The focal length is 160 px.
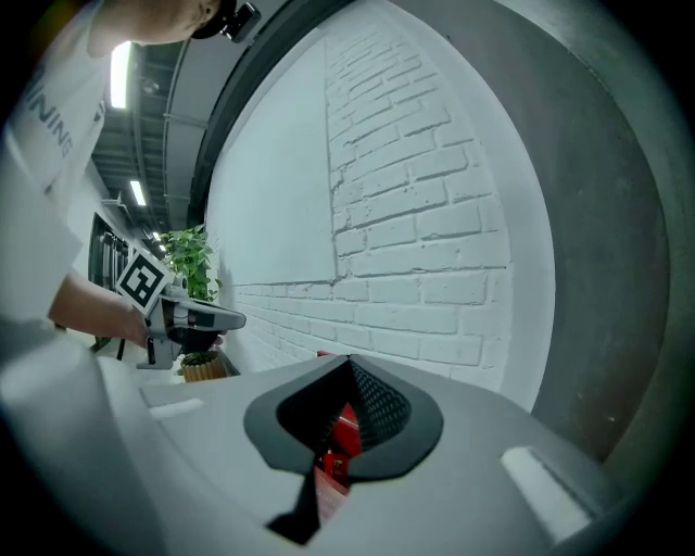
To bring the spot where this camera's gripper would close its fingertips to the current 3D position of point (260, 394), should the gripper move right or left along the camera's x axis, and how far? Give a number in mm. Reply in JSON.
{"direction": "left", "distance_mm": 33}

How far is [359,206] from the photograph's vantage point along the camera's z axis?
1.267 feet

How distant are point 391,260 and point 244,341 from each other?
1.222m

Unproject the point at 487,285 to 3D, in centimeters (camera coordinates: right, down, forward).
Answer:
(24.0, 1.5, 23.5)

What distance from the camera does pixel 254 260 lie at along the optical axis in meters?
0.795

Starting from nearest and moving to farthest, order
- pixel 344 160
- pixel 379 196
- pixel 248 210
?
1. pixel 379 196
2. pixel 344 160
3. pixel 248 210

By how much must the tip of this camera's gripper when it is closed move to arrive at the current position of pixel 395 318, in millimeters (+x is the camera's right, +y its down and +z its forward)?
(112, 40, 241)

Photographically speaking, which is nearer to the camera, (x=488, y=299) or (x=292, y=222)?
(x=488, y=299)

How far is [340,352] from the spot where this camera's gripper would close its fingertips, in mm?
391

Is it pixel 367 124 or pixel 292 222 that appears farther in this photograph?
pixel 292 222

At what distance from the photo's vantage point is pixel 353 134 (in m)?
0.379

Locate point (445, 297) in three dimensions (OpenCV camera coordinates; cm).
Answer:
(18.3, 3.9, 28.1)

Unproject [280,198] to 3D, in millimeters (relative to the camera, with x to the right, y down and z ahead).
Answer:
(-277, -321, 608)

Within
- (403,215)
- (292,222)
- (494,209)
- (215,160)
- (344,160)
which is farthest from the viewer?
(215,160)

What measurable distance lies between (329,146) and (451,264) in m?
0.488

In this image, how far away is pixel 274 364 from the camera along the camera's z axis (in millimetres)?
760

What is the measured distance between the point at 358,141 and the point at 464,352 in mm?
557

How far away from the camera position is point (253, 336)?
90.9 centimetres

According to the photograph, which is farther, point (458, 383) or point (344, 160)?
point (344, 160)

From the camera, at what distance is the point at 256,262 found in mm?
777

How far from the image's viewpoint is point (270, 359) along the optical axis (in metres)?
0.780

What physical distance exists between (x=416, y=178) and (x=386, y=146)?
12.5 cm

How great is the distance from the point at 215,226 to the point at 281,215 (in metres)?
1.727

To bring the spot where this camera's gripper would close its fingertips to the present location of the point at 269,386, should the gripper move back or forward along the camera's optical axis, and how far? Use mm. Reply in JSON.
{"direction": "back", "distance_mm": 39}

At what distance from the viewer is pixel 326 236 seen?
459 mm

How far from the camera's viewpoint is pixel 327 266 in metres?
0.462

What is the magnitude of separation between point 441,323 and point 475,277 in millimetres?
106
